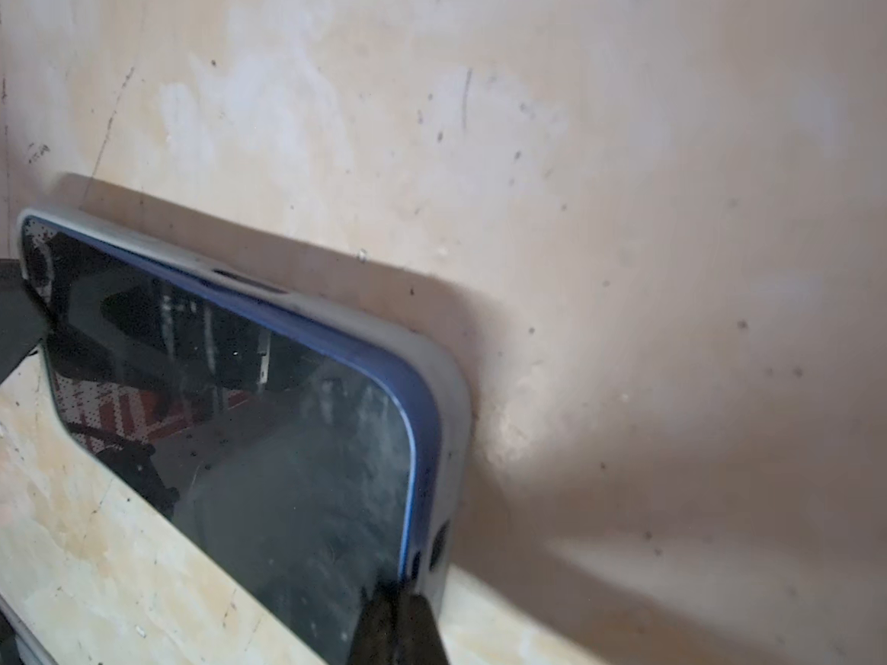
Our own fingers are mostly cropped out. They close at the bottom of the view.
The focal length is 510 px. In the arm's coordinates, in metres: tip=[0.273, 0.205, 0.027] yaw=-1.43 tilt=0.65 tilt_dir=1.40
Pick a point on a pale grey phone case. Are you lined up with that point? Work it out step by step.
Pale grey phone case: pixel (454, 392)
Spot straight below the gripper: (440, 580)
Error right in the picture: about 0.005 m
Error up in the picture: about 0.043 m
Picture right, in the arm's axes = (cos(yaw), sin(yaw)) = (cos(-1.43), sin(-1.43)) = (0.140, -0.990)
Picture up, in the arm's axes = (-sin(yaw), cos(yaw)) = (0.990, 0.140)
Move = error right * picture right + error up * picture up = 0.005 * (0.140, -0.990) + 0.043 * (0.990, 0.140) = (0.043, 0.001) m
Goal = tip + move = (0.273, 0.205) + (0.043, 0.001) = (0.316, 0.206) m
Distance to move = sqrt(0.043^2 + 0.001^2) = 0.043 m
Lined up (within 0.02 m)? 0.043 >= 0.02, so no
